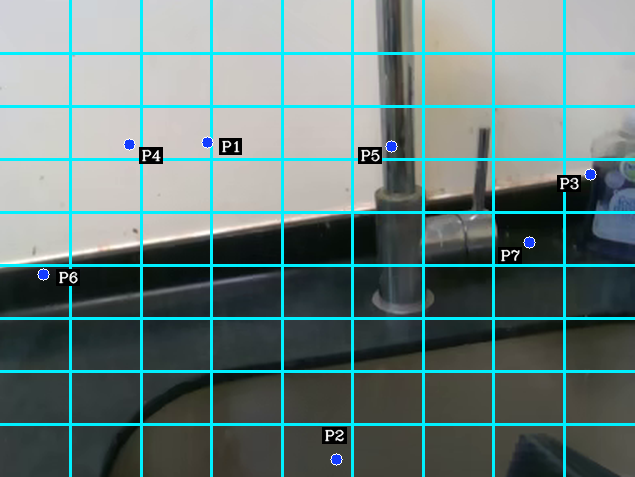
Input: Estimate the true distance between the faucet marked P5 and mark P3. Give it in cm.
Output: Around 27.1 cm
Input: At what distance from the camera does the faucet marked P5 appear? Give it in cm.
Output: Around 39.7 cm
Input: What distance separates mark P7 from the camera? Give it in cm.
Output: Around 53.8 cm
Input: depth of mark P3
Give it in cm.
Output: Around 56.3 cm
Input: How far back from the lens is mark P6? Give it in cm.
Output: Around 47.5 cm
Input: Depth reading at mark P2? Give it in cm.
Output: Around 42.2 cm
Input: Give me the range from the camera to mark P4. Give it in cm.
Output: Around 45.9 cm
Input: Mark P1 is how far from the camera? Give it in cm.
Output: Around 47.2 cm
